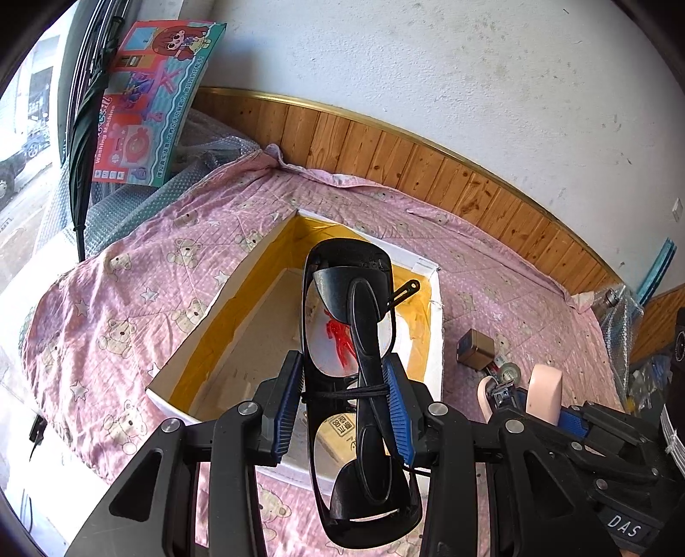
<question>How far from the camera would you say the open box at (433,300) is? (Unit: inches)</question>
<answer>Approximately 12.7 in.</answer>
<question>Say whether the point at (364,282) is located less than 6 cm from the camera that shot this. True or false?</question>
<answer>false</answer>
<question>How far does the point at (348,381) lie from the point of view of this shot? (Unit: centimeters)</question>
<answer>Roughly 11.6 cm from the viewpoint.</answer>
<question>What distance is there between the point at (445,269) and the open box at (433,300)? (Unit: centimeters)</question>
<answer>Best guess: 31.5 cm.</answer>
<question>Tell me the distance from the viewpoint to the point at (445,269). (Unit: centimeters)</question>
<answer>It's 60.0 cm away.</answer>
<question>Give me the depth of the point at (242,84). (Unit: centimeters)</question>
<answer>57.2 cm, roughly.</answer>
